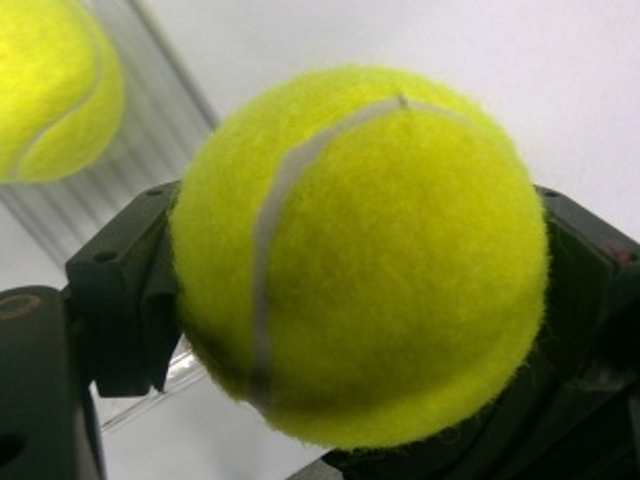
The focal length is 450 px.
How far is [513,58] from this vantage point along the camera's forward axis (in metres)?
0.221

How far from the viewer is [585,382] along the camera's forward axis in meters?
0.079

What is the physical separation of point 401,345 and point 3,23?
13.3cm

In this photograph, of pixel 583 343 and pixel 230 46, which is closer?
pixel 583 343

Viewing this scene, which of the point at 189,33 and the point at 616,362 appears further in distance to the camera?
the point at 189,33

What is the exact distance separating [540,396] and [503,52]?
0.257 meters

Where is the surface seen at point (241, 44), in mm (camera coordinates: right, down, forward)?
(-34, -85, 193)

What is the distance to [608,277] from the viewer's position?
0.235ft

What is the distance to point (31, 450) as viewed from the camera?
0.155ft

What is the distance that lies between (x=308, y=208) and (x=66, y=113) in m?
0.114

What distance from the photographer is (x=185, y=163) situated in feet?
0.659

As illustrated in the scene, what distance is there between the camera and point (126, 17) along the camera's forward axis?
7.15 inches

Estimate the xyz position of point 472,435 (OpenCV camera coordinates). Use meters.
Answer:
(0.117, 0.150, 0.338)

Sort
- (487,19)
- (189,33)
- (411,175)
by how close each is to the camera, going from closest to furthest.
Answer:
(411,175), (189,33), (487,19)

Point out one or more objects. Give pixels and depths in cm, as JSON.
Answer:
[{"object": "yellow tennis ball", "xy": [360, 259], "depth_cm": 5.3}]

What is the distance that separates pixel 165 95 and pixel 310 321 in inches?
6.57

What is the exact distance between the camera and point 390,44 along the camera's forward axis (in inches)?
8.13

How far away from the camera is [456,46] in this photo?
0.214 meters
